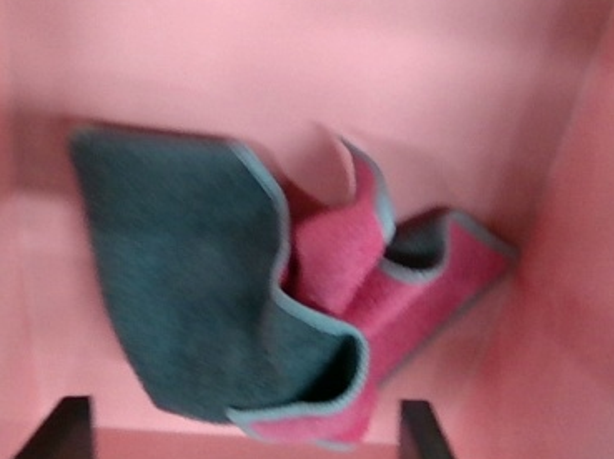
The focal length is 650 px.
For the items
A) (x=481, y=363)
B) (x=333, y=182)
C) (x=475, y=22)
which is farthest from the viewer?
(x=481, y=363)

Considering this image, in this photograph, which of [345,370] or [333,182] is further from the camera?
[333,182]

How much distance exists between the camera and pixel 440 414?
350 millimetres

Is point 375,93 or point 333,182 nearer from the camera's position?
point 375,93

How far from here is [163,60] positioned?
234mm

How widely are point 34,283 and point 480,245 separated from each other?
7.83 inches

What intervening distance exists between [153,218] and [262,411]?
3.43 inches

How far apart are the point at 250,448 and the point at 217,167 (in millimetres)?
174

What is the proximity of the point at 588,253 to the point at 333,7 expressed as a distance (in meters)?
0.130

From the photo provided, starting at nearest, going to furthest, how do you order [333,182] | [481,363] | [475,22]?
[475,22], [333,182], [481,363]

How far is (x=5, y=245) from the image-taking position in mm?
261

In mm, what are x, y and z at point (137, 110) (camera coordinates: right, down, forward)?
(-65, -46, 245)

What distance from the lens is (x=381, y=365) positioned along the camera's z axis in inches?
11.52

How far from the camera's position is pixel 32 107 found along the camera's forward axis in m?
0.241

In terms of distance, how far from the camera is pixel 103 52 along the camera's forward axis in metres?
0.230

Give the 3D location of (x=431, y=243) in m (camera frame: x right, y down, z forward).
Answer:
(0.053, 0.006, 0.275)

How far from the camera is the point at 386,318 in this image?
0.271 meters

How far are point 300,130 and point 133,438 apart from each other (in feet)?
0.644

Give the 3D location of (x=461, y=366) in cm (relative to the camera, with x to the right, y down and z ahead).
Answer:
(7.8, 6.9, 33.1)

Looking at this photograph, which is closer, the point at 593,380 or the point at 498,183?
the point at 593,380

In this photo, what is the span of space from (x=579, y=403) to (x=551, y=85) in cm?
12.0

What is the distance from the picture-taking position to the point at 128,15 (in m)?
0.223

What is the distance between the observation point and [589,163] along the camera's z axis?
244mm
